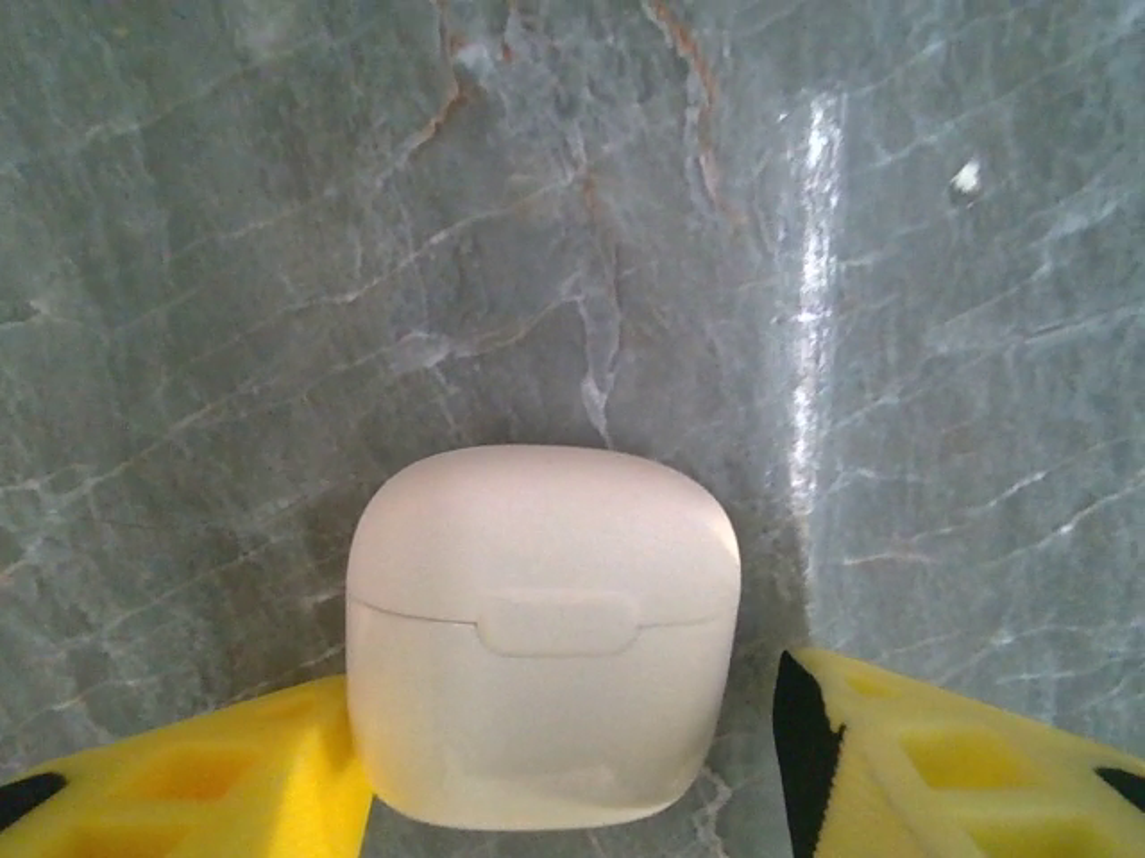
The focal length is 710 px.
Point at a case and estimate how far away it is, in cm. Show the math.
Pixel: (542, 626)
Opposite edges: (347, 638), (730, 638)
Apparent size = 730 - 347 = 383 px
True size ≈ 4.3 cm
Distance = focal length * true size / apparent size = 710 * 4.3 / 383 = 8.0 cm
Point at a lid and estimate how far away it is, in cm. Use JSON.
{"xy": [537, 528], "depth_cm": 7.5}
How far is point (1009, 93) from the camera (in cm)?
8.9
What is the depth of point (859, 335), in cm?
9.3
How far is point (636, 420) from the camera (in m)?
0.092
